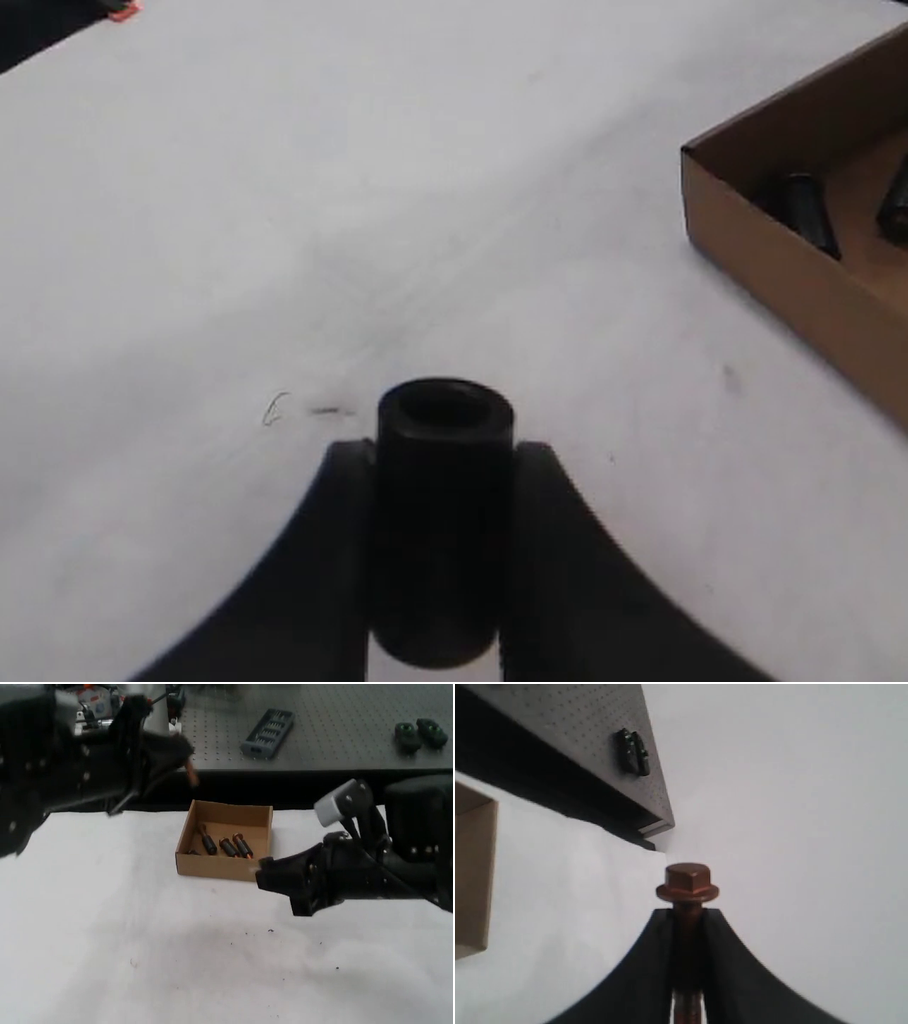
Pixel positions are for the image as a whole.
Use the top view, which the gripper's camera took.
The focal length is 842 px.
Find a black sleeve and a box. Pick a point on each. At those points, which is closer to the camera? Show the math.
Black sleeve: at (440, 522), depth ≈ 10.2 cm
Box: at (817, 271), depth ≈ 27.3 cm
Compare the depths: 10.2 < 27.3
Closer: black sleeve
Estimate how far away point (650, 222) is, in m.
0.356
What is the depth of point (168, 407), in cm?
35.3
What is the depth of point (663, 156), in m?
0.379
